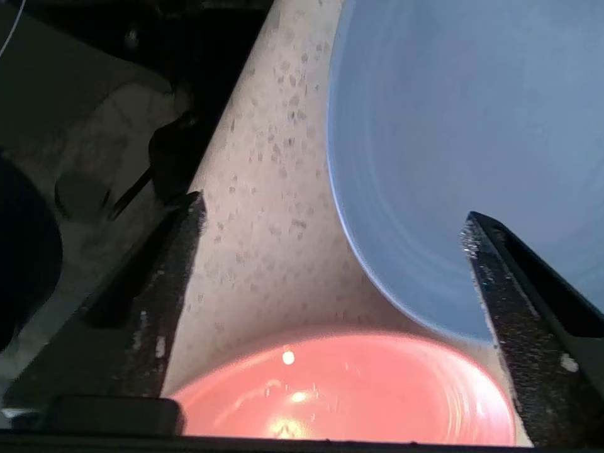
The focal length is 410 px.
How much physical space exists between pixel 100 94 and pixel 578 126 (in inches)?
7.45

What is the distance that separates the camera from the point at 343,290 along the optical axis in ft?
0.591

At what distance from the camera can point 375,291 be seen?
18.3cm

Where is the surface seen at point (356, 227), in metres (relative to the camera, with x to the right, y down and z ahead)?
(0.019, 0.000, 0.142)

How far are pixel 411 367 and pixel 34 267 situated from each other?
0.575 feet

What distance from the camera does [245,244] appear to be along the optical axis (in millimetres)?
162

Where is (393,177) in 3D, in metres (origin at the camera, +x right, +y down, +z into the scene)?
(0.036, -0.019, 0.164)

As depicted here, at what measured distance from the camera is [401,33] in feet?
0.474

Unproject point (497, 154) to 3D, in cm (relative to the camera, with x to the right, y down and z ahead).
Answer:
(8.1, -3.0, 16.9)

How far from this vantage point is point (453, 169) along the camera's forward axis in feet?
0.553

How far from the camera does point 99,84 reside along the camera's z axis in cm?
13.1

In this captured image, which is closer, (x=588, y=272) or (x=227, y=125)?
(x=227, y=125)

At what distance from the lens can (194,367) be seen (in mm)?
176

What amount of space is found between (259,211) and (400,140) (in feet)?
0.200

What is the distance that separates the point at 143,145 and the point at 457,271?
139 mm

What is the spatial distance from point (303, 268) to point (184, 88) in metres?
0.083

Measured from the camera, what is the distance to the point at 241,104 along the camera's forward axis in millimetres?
143

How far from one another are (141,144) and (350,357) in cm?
13.4

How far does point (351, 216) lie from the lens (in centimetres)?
14.2

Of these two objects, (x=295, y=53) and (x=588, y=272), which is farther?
(x=588, y=272)

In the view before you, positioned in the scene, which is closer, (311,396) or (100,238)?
(100,238)
